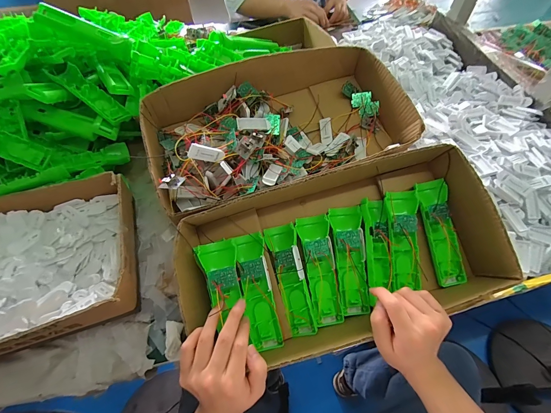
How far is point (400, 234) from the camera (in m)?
0.421
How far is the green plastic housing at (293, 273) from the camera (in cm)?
42.2
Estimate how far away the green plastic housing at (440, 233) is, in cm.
44.0
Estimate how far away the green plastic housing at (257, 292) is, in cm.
40.9
